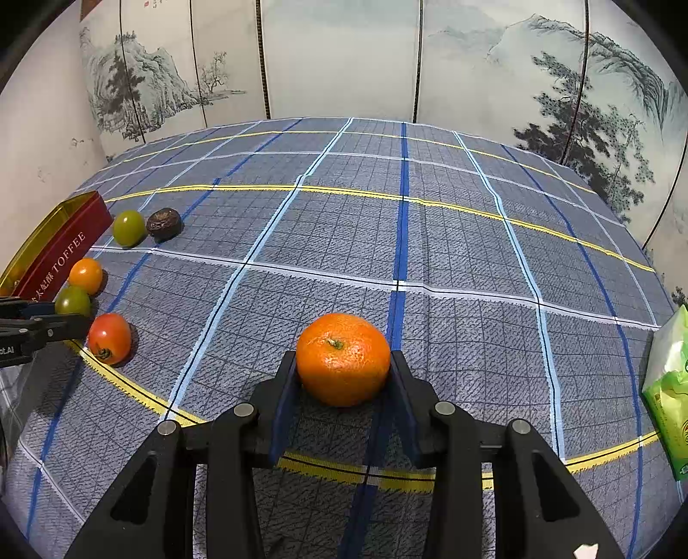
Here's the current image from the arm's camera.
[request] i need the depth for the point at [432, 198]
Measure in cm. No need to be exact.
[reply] 23 centimetres
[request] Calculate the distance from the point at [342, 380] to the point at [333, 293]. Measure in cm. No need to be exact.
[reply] 7 centimetres
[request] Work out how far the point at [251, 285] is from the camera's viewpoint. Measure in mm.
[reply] 162 millimetres
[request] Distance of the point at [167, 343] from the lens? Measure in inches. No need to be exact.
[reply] 5 inches
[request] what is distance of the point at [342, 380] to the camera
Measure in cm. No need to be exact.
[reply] 10 centimetres
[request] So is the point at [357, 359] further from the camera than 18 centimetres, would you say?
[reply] no
